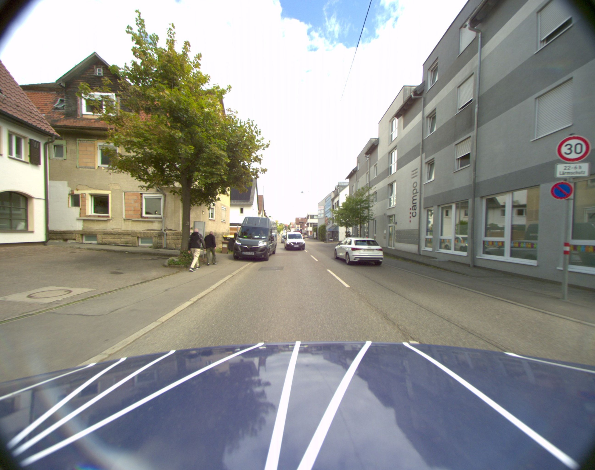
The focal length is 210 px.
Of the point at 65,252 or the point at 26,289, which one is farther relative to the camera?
the point at 65,252

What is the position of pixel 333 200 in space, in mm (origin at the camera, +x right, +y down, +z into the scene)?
(8932, -9485, 53938)

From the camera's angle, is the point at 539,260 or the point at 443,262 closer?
the point at 539,260

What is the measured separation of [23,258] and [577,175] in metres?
17.6

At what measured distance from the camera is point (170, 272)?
26.7ft

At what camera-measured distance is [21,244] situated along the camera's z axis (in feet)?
31.6

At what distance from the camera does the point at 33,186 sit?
10.1m

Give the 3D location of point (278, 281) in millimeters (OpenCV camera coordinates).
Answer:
(-715, 1599, 7519)

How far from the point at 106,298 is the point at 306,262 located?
8.82 metres

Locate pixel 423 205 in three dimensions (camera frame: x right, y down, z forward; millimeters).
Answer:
(7929, -2024, 13254)

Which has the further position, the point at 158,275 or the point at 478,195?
the point at 478,195

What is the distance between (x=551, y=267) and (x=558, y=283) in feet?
1.60

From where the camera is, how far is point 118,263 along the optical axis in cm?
907

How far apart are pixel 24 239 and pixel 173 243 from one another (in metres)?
6.18

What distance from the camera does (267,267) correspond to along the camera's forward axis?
1087 centimetres

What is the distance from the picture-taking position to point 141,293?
5755 mm

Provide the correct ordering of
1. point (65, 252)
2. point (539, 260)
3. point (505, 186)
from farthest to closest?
point (65, 252) → point (505, 186) → point (539, 260)

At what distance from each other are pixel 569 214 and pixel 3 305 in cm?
1442

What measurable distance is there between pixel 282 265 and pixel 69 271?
8.20 m

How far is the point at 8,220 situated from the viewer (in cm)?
1014

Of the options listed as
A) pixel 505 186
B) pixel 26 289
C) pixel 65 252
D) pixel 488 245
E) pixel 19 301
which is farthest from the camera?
pixel 65 252

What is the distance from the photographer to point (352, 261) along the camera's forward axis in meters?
9.82

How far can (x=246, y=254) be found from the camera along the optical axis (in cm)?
1162
